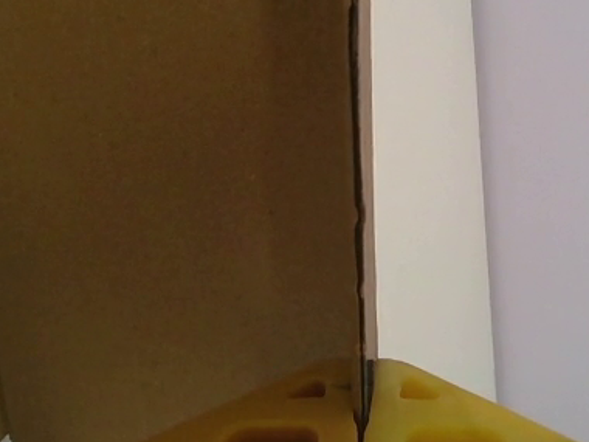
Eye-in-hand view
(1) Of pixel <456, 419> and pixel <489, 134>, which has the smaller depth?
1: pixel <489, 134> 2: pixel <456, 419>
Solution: 2
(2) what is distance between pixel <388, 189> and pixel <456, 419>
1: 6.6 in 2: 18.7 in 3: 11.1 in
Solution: 3
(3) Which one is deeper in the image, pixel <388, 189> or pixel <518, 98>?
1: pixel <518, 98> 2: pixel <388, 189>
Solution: 1
